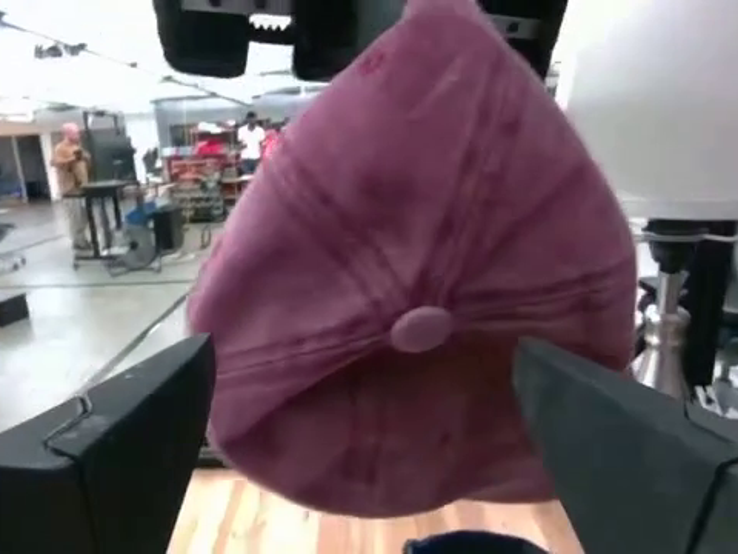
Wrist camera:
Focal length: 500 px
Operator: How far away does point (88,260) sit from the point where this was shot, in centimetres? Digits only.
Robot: 531.3
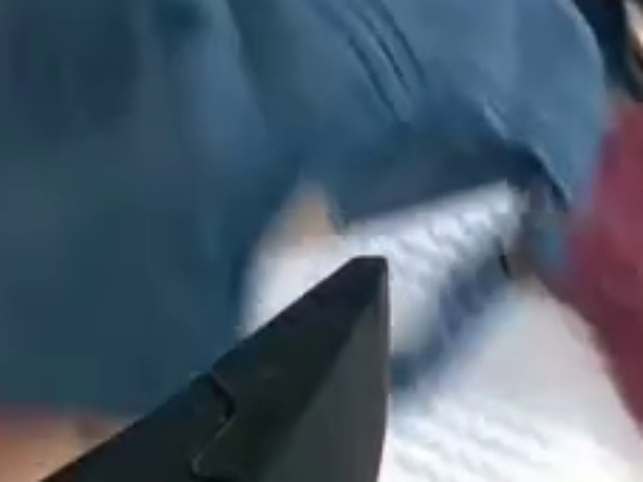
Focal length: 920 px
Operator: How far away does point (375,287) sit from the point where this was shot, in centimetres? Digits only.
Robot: 9.5
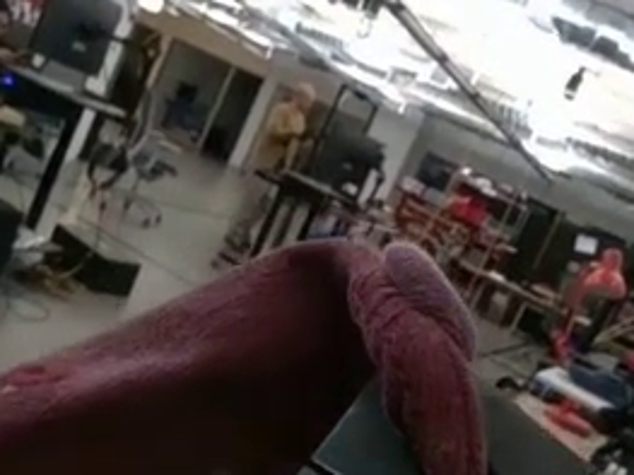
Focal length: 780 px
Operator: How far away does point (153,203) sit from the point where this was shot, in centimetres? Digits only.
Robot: 539.4
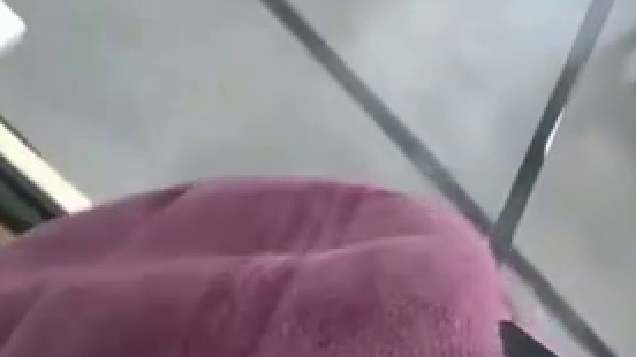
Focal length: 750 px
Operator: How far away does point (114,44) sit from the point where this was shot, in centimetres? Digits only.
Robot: 153.3
